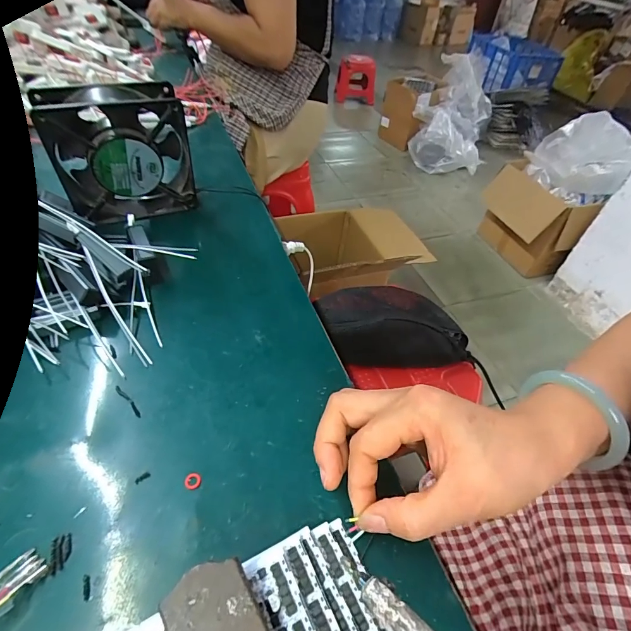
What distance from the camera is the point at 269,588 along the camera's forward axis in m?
0.171

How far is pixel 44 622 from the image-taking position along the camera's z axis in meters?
0.179

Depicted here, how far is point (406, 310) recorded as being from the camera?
58.0 cm

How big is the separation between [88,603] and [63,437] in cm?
9.9

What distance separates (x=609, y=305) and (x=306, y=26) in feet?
4.495

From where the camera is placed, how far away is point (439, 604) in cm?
19.7

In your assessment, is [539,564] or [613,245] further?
[613,245]

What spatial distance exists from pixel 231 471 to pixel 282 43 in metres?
0.878

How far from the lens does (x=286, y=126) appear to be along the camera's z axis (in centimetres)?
88.1

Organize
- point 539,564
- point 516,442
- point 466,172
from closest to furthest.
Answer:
point 516,442, point 539,564, point 466,172

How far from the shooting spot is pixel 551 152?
56.64 inches

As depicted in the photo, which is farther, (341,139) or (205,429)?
(341,139)

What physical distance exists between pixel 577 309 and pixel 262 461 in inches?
64.01

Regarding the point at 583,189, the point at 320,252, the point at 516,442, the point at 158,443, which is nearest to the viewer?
the point at 516,442

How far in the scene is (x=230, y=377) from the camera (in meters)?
0.280

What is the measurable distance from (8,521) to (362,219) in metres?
0.983

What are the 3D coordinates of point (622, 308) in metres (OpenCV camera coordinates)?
(1.111, -0.024, 1.331)

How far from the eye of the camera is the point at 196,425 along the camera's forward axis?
253 mm

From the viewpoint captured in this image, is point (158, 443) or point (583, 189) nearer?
point (158, 443)

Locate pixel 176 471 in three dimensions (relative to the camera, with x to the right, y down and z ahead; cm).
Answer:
(-8.8, 9.8, 23.2)

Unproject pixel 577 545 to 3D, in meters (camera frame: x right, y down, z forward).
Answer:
(0.176, 0.154, 0.247)

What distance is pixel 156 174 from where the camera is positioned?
0.362m

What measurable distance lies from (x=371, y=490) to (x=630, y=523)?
0.600 ft
